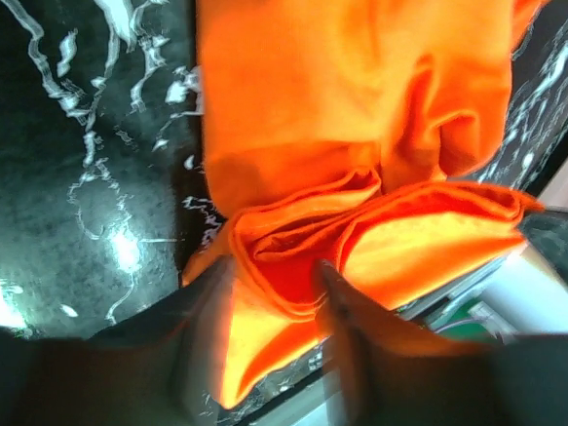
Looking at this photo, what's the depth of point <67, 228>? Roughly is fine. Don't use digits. fourteen centimetres
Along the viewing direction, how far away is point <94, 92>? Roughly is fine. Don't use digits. eleven centimetres
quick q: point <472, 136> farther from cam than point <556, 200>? no
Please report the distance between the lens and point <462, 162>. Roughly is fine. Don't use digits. twenty-one centimetres
